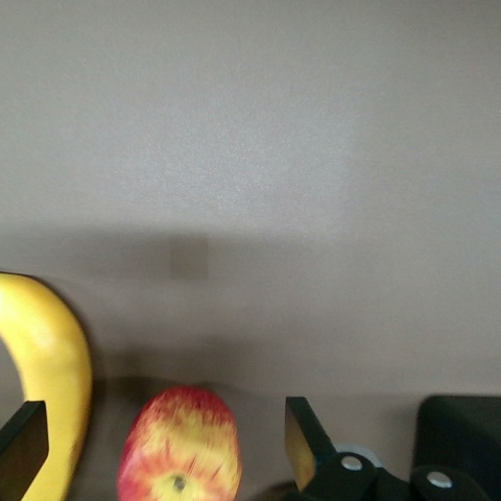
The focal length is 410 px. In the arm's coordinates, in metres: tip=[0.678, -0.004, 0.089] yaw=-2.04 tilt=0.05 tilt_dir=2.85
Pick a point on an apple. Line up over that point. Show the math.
Apple: pixel (179, 450)
Going straight down, the gripper lands at: (176, 333)
Error right in the picture ≈ 0.001 m
Error up in the picture ≈ -0.042 m
Picture right, in the arm's axes = (cos(yaw), sin(yaw)) = (cos(-2.04), sin(-2.04)) = (-0.452, -0.892)
Picture up, in the arm's axes = (-sin(yaw), cos(yaw)) = (0.892, -0.452)
Move = error right * picture right + error up * picture up = 0.001 * (-0.452, -0.892) + (-0.042) * (0.892, -0.452) = (-0.038, 0.018) m
New position = tip + move = (0.678, -0.004) + (-0.038, 0.018) = (0.640, 0.014) m
Distance to move = sqrt((-0.038)^2 + 0.018^2) = 0.042 m
Lined up already (within 0.02 m)? 0.042 >= 0.02, so no
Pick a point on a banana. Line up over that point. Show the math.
Banana: pixel (41, 350)
Going straight down, the gripper lands at: (176, 333)
Error right in the picture ≈ -0.075 m
Error up in the picture ≈ 0.002 m
Picture right, in the arm's axes = (cos(yaw), sin(yaw)) = (cos(-2.04), sin(-2.04)) = (-0.452, -0.892)
Picture up, in the arm's axes = (-sin(yaw), cos(yaw)) = (0.892, -0.452)
Move = error right * picture right + error up * picture up = -0.075 * (-0.452, -0.892) + 0.002 * (0.892, -0.452) = (0.036, 0.066) m
New position = tip + move = (0.678, -0.004) + (0.036, 0.066) = (0.714, 0.062) m
Distance to move = sqrt(0.036^2 + 0.066^2) = 0.075 m
Lined up already (within 0.02 m)? 0.075 >= 0.02, so no
